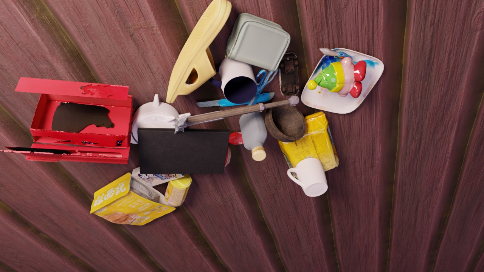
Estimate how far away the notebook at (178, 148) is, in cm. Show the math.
Edges: (138, 150), (227, 151)
True size parallel to the image plane ≈ 23.8 cm
Size in pixels = √((227 − 138)² + (151 − 150)²) = 89 px
Focal length ≈ 350 px
Depth = focal length × true size ÷ size in pixels = 350 × 23.8 ÷ 89 = 93.6 cm
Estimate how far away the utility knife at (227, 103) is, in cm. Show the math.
Edges: (198, 106), (274, 94)
True size parallel to the image plane ≈ 20.5 cm
Size in pixels = √((274 − 198)² + (106 − 94)²) = 77 px
Depth = focal length × true size ÷ size in pixels = 350 × 20.5 ÷ 77 = 93.2 cm
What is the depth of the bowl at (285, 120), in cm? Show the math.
Edges: (264, 122), (305, 122)
True size parallel to the image plane ≈ 11.1 cm
Size in pixels = 305 − 264 = 41 px
Depth = focal length × true size ÷ size in pixels = 350 × 11.1 ÷ 41 = 94.8 cm
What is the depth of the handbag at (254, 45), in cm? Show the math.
Edges: (231, 31), (286, 50)
True size parallel to the image plane ≈ 13.2 cm
Size in pixels = √((286 − 231)² + (50 − 31)²) = 58 px
Depth = focal length × true size ÷ size in pixels = 350 × 13.2 ÷ 58 = 79.7 cm
